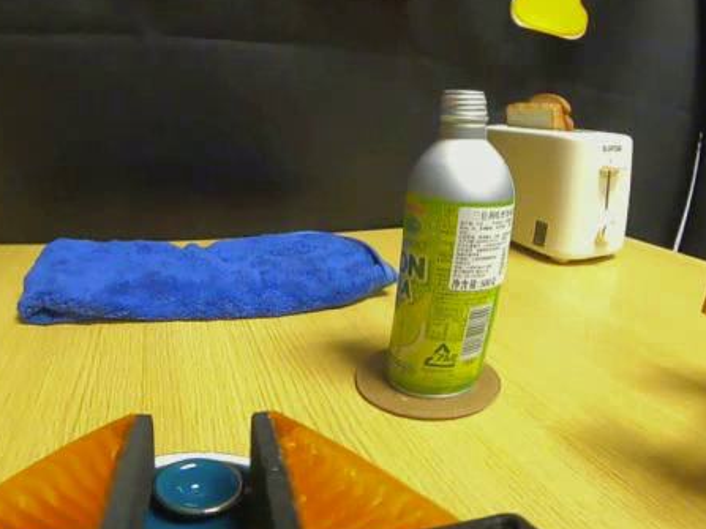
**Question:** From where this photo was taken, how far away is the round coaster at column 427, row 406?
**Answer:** 28.5 centimetres

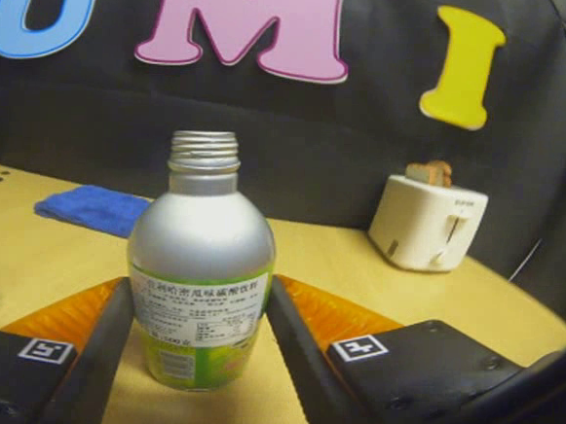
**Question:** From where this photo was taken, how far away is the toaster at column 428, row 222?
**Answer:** 42.8 centimetres

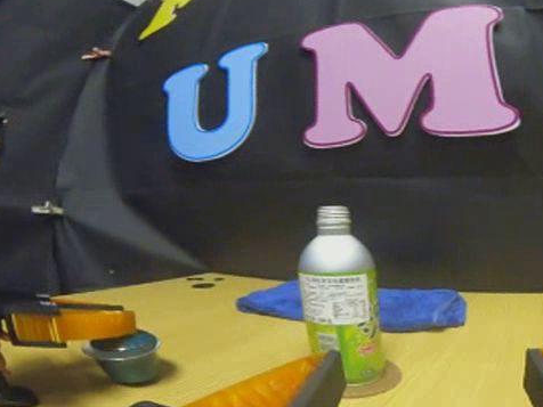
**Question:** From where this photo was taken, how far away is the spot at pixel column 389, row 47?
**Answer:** 53.7 centimetres

